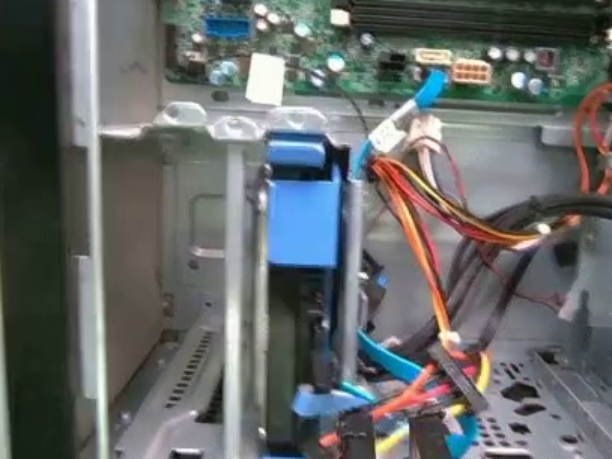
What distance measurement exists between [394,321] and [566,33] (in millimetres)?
188

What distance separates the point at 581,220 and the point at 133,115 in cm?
22.7

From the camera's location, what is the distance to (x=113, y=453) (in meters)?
0.217

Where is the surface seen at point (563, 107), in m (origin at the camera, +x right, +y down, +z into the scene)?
(0.146, -0.069, 0.326)

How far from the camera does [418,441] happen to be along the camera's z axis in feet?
0.444

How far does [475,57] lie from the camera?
1.022 ft

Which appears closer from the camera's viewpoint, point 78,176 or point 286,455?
point 78,176

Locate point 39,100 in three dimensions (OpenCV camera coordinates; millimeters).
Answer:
(-73, -36, 169)

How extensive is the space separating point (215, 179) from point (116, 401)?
0.138 m

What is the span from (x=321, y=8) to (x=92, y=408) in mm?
223

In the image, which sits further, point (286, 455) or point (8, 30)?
point (286, 455)

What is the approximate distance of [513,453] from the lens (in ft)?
0.843

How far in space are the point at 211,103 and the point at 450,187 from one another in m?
0.141

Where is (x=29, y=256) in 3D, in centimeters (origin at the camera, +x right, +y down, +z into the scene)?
(-7.9, 0.8, 17.7)

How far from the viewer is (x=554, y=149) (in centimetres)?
33.4

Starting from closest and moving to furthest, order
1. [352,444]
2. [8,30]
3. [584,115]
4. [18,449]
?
1. [352,444]
2. [8,30]
3. [18,449]
4. [584,115]

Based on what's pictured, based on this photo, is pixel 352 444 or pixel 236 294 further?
pixel 236 294

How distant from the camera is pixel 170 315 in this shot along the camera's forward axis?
1.180ft

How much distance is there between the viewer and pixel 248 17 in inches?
12.31

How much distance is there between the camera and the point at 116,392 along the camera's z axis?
259 mm

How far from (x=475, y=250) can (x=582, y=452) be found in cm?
10.4

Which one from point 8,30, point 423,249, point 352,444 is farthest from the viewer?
point 423,249

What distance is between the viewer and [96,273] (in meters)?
0.185
